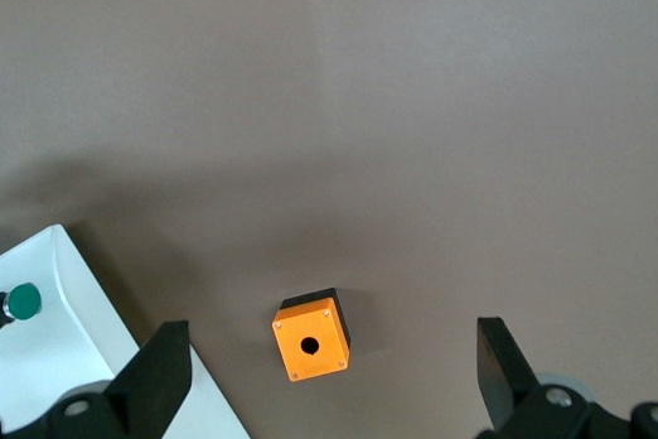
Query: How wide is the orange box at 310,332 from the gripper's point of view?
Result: 8.2 cm
